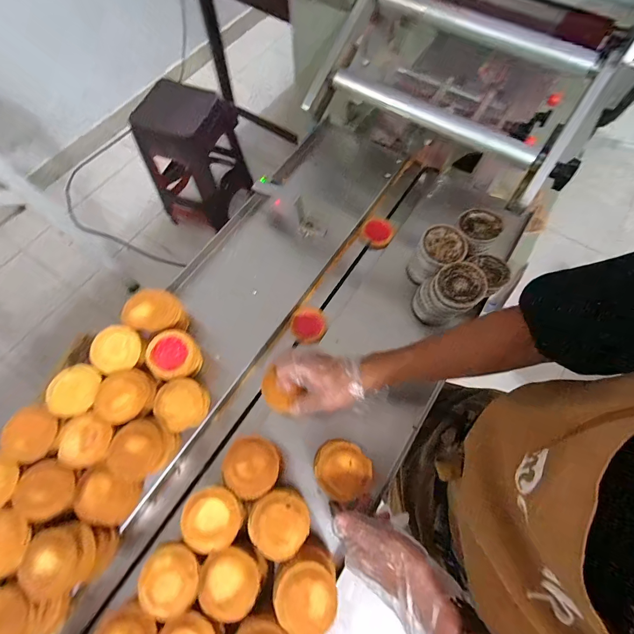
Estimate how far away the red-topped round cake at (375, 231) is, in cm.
69.8
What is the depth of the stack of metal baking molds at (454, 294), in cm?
56.6
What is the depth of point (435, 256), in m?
0.55
